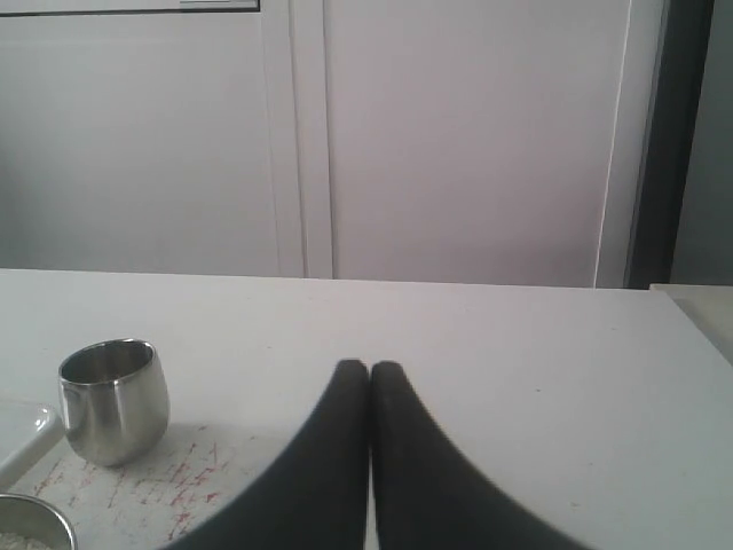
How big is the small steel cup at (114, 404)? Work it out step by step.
True span ≈ 9.7 cm
Edge pixels: (101, 342), (127, 462)
Span in the image = sqrt((127 - 101)^2 + (462 - 342)^2) = 123 px
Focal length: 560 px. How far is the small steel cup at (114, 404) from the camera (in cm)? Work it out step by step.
Distance = focal length * true span / span in the image = 560 * 9.7 / 123 = 44.2 cm
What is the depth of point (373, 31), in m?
1.061
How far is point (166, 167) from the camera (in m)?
1.208
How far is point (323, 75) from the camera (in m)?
1.097
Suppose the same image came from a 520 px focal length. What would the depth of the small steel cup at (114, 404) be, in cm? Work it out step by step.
Distance = focal length * true span / span in the image = 520 * 9.7 / 123 = 41.0 cm
